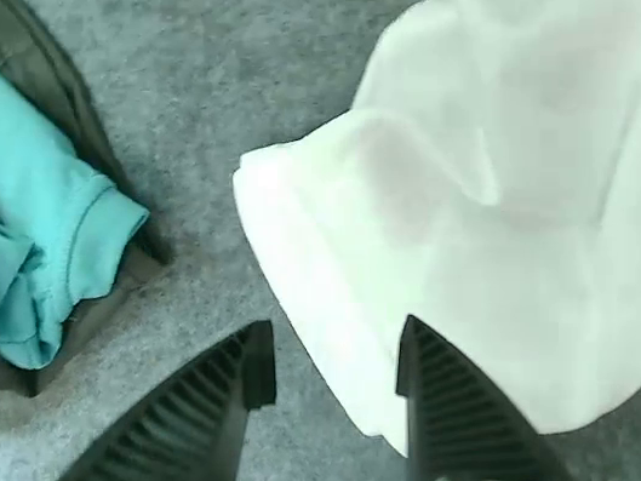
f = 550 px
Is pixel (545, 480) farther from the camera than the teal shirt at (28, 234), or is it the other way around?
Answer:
the teal shirt at (28, 234)
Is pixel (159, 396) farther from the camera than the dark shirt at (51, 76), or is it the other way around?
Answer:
the dark shirt at (51, 76)
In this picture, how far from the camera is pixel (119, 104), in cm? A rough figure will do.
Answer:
26 cm
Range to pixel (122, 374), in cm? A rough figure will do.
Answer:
26 cm
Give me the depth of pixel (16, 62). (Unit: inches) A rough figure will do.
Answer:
10 in
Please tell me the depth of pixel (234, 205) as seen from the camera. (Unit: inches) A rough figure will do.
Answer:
10 in
